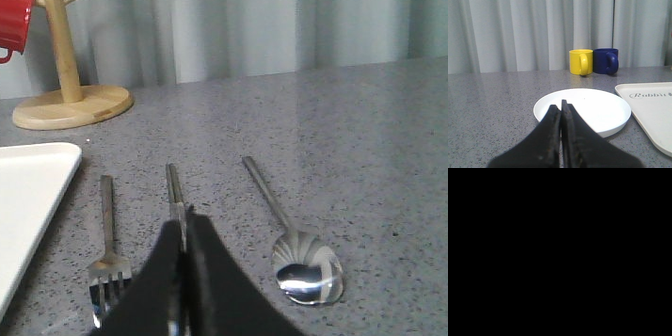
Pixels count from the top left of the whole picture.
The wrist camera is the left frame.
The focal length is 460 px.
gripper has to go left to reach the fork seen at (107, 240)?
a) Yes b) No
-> a
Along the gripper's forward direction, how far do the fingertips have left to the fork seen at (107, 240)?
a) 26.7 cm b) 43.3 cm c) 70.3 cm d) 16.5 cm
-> d
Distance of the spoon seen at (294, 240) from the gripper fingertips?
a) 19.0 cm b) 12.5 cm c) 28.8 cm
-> a
